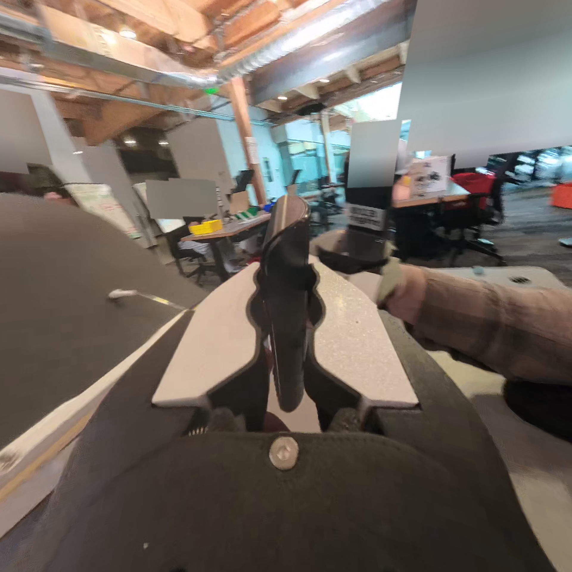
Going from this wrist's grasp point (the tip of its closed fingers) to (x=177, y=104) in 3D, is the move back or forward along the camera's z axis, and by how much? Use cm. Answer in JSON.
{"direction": "forward", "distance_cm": 450.4}

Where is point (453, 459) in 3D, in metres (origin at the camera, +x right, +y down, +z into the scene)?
(0.036, 0.037, 0.052)

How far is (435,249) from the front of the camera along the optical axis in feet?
8.54

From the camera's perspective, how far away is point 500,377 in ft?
1.13

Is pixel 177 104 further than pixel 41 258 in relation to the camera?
Yes

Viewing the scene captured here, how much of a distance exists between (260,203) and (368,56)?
104.38 inches

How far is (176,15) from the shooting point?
10.084 feet

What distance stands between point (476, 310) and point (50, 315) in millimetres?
466

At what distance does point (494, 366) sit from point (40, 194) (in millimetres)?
3224

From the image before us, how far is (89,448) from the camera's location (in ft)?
0.17

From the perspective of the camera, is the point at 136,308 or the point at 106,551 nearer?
the point at 106,551

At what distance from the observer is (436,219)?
7.805 ft

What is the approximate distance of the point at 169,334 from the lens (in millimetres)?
82

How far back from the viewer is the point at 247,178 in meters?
2.60

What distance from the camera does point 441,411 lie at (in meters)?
0.06

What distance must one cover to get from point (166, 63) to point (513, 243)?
15.572ft

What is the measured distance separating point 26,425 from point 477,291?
448mm

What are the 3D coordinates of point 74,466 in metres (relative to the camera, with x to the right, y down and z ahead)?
(-0.044, 0.038, 0.050)

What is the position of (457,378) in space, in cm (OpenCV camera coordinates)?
(25.5, 13.7, 35.6)

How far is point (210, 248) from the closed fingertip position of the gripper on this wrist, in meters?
2.77

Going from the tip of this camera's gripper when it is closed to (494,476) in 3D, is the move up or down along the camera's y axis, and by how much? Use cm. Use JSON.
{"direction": "down", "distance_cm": 4.9}

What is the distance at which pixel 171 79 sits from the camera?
10.965 ft

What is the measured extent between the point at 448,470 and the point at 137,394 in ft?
0.25

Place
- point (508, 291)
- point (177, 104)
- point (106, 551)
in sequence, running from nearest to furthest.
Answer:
1. point (106, 551)
2. point (508, 291)
3. point (177, 104)

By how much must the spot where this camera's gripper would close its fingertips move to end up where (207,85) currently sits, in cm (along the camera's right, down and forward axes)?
(-122.1, -309.2, 357.3)

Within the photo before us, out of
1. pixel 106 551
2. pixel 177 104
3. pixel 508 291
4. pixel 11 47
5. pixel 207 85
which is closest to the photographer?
pixel 106 551

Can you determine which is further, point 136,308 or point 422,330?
point 136,308
